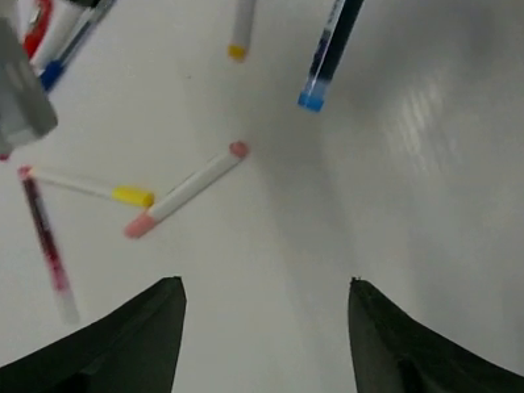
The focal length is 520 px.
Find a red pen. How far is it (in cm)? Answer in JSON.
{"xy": [59, 279], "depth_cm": 44.7}
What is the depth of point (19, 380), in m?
0.076
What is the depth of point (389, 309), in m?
0.115
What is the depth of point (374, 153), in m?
0.326
